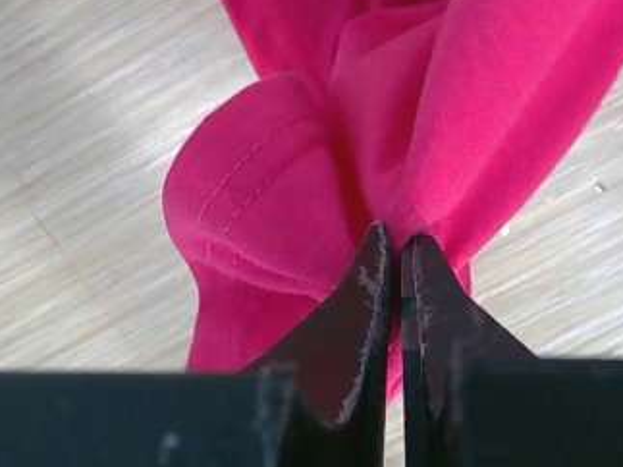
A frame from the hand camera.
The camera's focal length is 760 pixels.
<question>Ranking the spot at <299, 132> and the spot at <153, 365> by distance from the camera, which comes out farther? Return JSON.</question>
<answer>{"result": "spot at <153, 365>"}</answer>
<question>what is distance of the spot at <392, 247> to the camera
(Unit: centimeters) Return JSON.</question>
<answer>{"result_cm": 13.3}</answer>
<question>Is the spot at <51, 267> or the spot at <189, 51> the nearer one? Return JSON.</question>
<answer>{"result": "spot at <189, 51>"}</answer>
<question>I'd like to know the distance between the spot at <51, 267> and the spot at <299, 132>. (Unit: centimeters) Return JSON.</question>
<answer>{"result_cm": 20.0}</answer>
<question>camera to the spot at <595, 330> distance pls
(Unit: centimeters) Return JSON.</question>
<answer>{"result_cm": 37.9}</answer>
